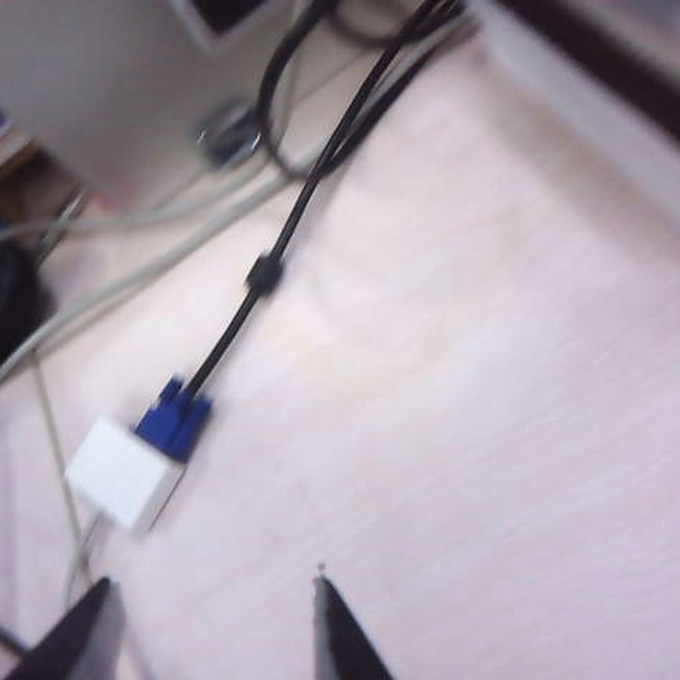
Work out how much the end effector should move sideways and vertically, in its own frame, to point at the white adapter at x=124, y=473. 69 mm to the left, then 137 mm down
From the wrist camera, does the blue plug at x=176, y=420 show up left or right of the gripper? Left
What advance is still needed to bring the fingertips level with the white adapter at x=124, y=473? Approximately 188 mm
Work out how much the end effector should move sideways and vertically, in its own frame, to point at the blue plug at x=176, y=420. 43 mm to the left, then 114 mm down
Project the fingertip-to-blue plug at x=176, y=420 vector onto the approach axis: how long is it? Approximately 201 mm
